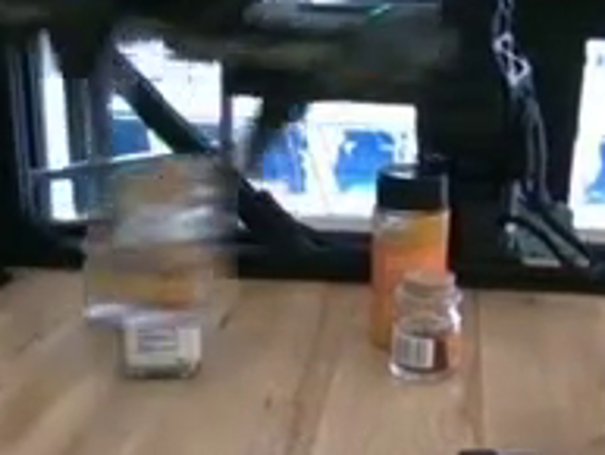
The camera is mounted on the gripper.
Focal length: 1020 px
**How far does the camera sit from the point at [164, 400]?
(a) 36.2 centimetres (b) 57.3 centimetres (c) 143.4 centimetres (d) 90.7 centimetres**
(b) 57.3 centimetres

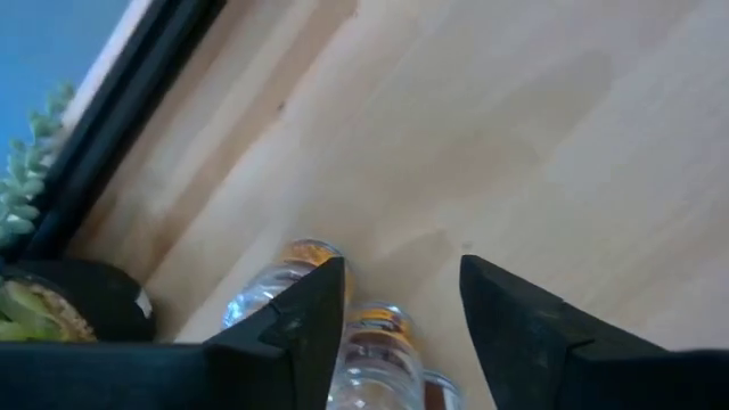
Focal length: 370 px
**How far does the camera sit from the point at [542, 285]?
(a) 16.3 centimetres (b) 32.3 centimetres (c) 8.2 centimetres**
(a) 16.3 centimetres

